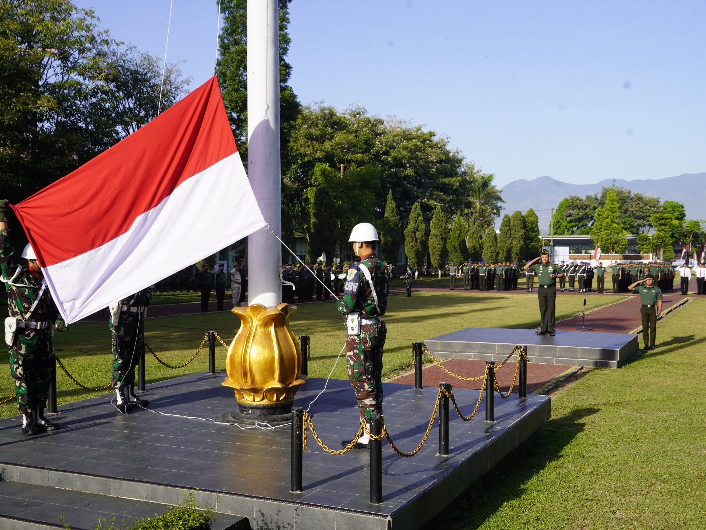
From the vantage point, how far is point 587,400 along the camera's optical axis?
10.2m

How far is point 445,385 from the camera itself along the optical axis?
20.7ft

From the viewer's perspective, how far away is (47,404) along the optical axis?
343 inches

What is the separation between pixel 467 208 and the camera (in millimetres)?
63520

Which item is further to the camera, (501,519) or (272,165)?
(272,165)

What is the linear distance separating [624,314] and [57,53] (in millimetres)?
23230

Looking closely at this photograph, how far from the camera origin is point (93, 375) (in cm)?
1179

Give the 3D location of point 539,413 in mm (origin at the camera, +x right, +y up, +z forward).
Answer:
(2206, -1757, 8216)

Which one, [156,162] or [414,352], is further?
[414,352]

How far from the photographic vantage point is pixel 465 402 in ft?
28.4

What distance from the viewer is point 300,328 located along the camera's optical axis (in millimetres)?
19783

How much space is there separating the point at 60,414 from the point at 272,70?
15.3ft

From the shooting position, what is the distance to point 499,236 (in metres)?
68.0

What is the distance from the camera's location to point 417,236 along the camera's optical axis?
55.0 metres

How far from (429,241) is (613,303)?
91.9 feet

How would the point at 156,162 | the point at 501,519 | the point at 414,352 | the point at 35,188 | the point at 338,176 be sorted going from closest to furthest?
the point at 501,519 < the point at 156,162 < the point at 414,352 < the point at 35,188 < the point at 338,176

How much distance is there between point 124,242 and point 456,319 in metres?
16.9

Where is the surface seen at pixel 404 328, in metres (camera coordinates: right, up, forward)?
(1.46, -1.80, 19.62)

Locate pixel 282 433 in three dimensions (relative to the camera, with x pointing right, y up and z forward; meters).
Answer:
(-0.72, -1.73, 7.14)

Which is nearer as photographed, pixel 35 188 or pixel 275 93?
pixel 275 93

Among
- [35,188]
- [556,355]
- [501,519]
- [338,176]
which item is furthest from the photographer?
[338,176]

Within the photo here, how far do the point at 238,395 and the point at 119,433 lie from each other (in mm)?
1266

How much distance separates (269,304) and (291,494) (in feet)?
8.67
